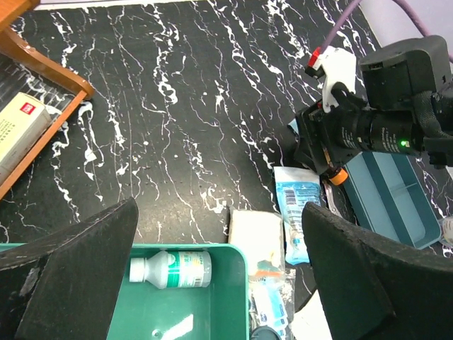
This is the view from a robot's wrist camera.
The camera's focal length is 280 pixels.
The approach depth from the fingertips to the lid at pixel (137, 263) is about 47 millimetres.
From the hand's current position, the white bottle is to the left.
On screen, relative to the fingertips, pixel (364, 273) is lower.
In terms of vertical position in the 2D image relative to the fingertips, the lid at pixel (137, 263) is further down.
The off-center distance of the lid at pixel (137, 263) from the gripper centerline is 99 millimetres left.
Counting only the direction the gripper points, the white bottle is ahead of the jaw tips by 43 millimetres.
